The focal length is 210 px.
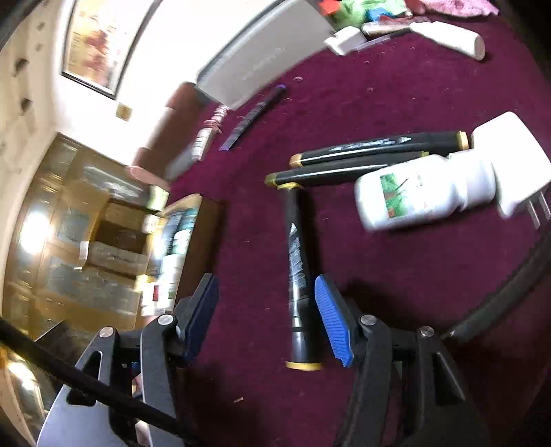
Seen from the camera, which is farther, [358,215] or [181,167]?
[181,167]

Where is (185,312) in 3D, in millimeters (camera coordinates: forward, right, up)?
(75, -32, -35)

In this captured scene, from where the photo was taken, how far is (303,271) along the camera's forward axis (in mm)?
138

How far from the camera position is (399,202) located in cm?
8.9

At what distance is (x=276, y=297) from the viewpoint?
164 mm

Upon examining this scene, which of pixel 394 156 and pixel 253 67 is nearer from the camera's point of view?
pixel 394 156

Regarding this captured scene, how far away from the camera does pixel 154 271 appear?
32.4 cm

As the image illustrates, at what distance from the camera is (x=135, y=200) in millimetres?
2947

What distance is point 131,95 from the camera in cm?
165.1

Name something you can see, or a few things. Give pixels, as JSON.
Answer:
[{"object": "white plug adapter", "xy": [510, 161]}]

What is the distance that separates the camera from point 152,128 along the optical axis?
4.301 ft

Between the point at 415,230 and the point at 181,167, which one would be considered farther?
the point at 181,167

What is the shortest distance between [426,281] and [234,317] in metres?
0.17

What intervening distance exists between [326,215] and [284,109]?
7.47 inches

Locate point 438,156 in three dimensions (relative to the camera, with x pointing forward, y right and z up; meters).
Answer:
(0.076, 0.088, 0.035)

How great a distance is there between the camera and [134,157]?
1.23 metres

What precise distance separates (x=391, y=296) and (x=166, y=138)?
1648 mm

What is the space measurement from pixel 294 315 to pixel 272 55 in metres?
0.38
